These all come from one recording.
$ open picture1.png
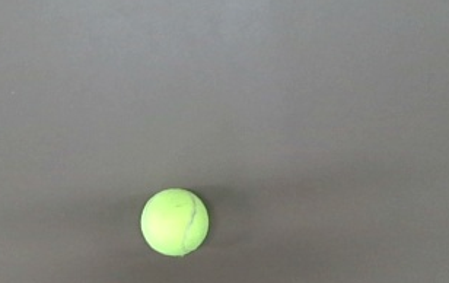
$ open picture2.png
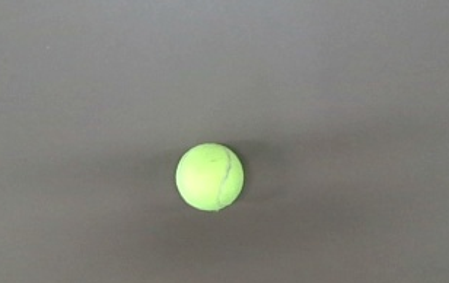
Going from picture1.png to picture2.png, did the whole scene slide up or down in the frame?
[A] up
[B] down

[A] up

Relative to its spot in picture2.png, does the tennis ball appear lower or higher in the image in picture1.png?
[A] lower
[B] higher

[A] lower

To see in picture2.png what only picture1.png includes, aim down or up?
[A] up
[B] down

[A] up

